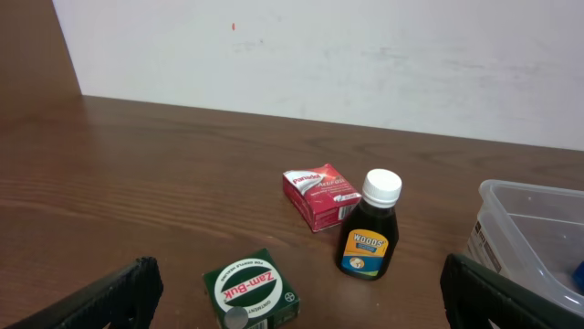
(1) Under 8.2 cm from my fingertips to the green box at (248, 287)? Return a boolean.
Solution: False
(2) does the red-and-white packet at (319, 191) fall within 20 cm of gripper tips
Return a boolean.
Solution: False
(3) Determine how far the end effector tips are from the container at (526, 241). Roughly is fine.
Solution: 20 cm
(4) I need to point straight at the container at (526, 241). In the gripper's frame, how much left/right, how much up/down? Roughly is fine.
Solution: Right by 16 cm, down by 7 cm
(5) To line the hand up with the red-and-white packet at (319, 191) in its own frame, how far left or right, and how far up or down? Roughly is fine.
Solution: Right by 3 cm, down by 11 cm
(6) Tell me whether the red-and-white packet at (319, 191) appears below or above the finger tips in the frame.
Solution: Above
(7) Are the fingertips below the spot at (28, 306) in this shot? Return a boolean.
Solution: False
